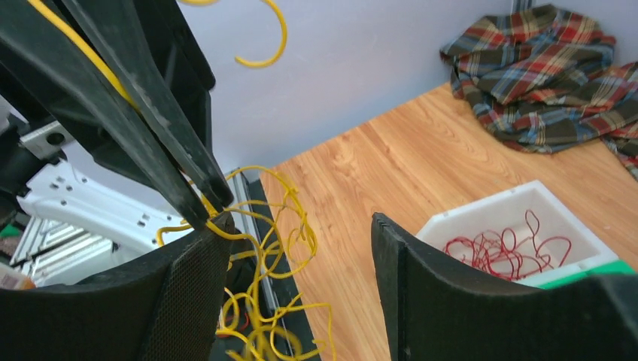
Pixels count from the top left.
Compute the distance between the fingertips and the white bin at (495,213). Approx. 0.359 meters.
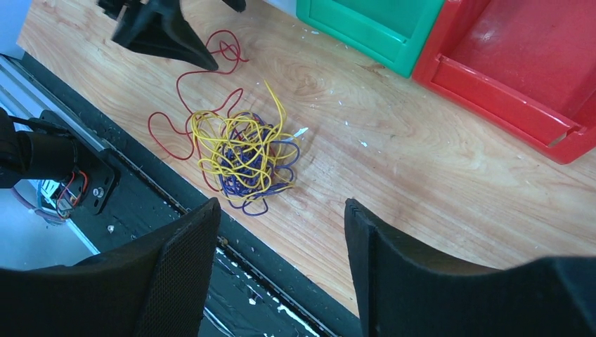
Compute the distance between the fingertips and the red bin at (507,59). Approx. 0.222 meters.
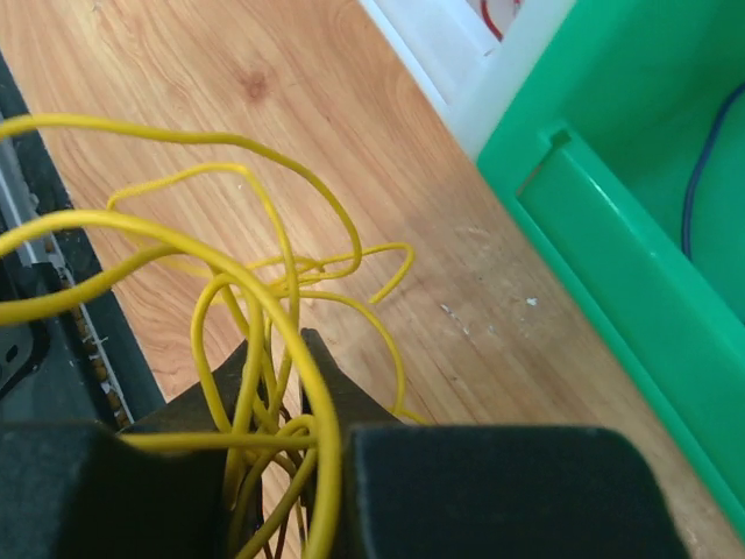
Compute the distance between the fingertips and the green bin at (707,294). Approx. 0.100 meters.
